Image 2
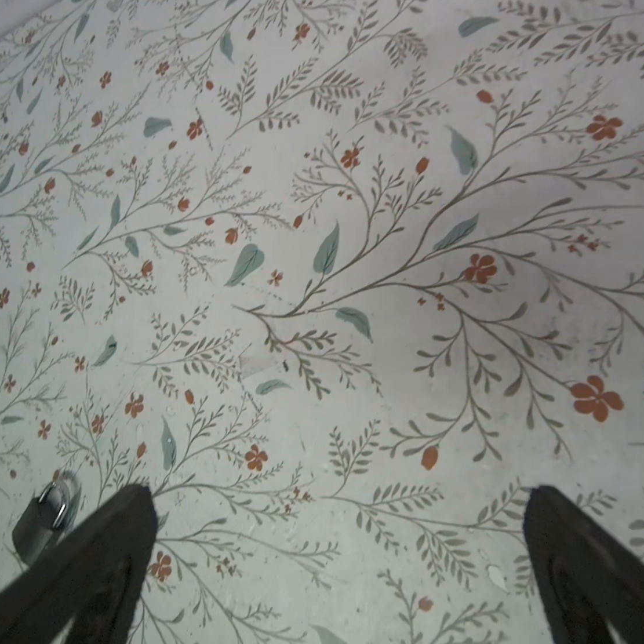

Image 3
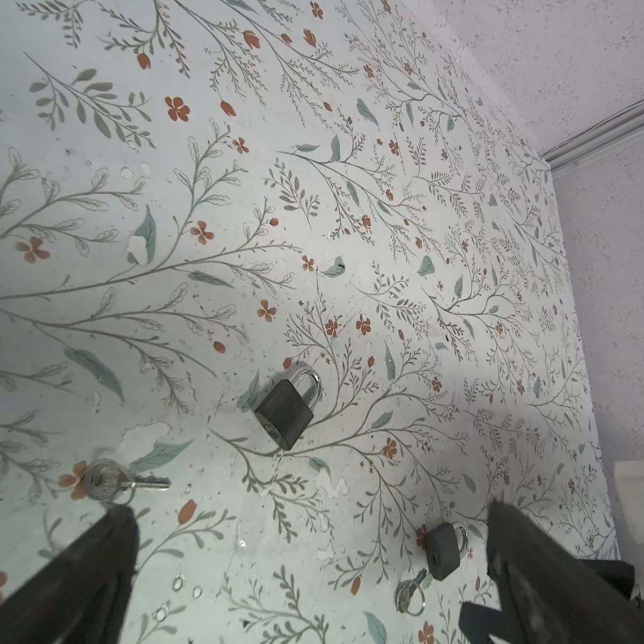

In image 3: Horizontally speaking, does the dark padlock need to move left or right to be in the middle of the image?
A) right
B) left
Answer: B) left
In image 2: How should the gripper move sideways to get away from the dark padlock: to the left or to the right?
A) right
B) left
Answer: A) right
